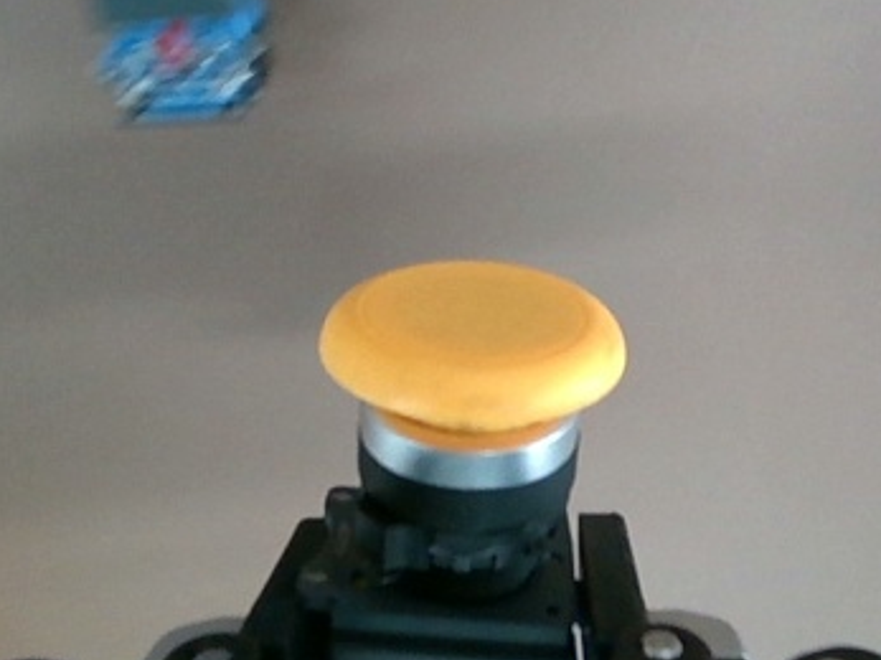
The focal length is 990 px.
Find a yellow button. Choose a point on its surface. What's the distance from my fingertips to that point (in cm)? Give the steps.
Where the fingertips would meet: pixel (459, 564), depth ≈ 16.4 cm
Yellow button: pixel (463, 349), depth ≈ 12.2 cm
Forward = object depth - fingertip depth = 12.2 - 16.4 = -4.2 cm
Right of the fingertips ≈ 0.3 cm
Down from the fingertips ≈ -4.2 cm
Total distance = sqrt(forward^2 + right^2 + down^2) = sqrt((-4.2)^2 + 0.3^2 + (-4.2)^2) = 5.9 cm
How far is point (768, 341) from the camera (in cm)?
32.3
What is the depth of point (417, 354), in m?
0.12
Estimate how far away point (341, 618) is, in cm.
12.8
